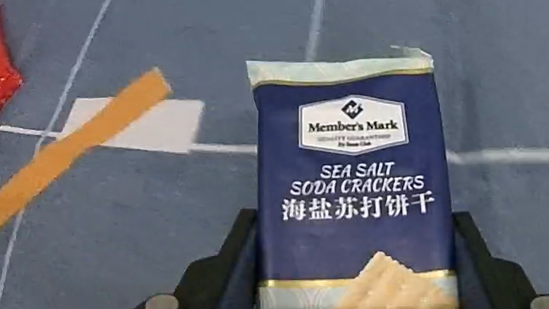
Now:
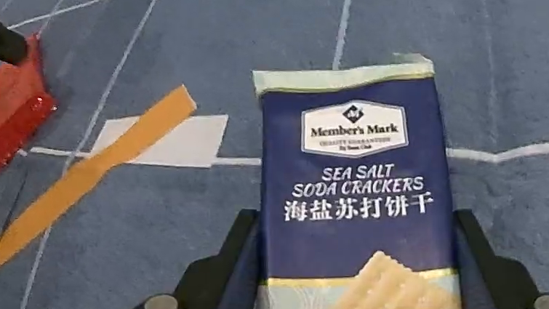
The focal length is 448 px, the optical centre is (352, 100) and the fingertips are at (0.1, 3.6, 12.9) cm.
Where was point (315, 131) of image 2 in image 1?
[313, 126]
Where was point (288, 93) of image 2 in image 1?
[284, 86]
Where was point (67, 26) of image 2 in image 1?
out of view
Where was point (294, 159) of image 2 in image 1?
[292, 155]
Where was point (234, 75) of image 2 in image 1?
[209, 60]
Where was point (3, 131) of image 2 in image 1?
out of view
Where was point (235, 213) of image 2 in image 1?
[233, 211]
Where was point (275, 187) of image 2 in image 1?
[273, 185]
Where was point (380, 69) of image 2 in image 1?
[378, 62]
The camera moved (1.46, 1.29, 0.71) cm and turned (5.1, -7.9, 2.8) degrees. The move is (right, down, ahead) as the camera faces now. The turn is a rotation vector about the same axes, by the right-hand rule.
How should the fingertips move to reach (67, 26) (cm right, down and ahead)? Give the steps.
In image 1: out of view, so can't triangulate
Depth ≈ 27.0 cm
Right of the camera ≈ -20.4 cm
Down from the camera ≈ -5.3 cm
Offset = (right, down, depth) - fingertips = (-20.4, -5.3, 27.0) - (0.1, 3.6, 12.9) = (-20.5, -8.9, 14.1) cm
Between the fingers? no
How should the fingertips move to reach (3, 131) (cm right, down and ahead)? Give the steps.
In image 1: out of view, so can't triangulate
Depth ≈ 20.0 cm
Right of the camera ≈ -20.1 cm
Down from the camera ≈ 1.8 cm
Offset = (right, down, depth) - fingertips = (-20.1, 1.8, 20.0) - (0.1, 3.6, 12.9) = (-20.2, -1.8, 7.1) cm
Between the fingers? no
